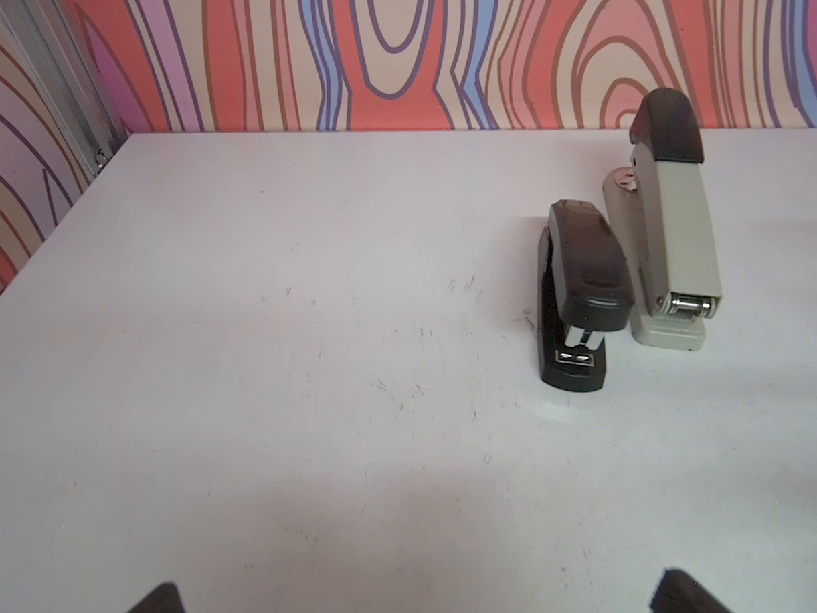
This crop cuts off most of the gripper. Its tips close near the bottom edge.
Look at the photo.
Along where the gripper points, the separation between its tips and the black stapler seen at x=583, y=276 is 0.123 m.
Along where the gripper points, the separation between its tips and the beige stapler seen at x=654, y=195 is 0.188 m.
To reach the beige stapler seen at x=654, y=195, the hand has to go right.
The off-center distance of the black stapler seen at x=583, y=276 from the gripper centerline is 0.078 m to the right.
Seen from the wrist camera, the black stapler seen at x=583, y=276 sits off the gripper axis vertically, at 0.029 m up.
In the gripper's own frame, the beige stapler seen at x=654, y=195's up/down displacement from the approach line is 0.050 m up.
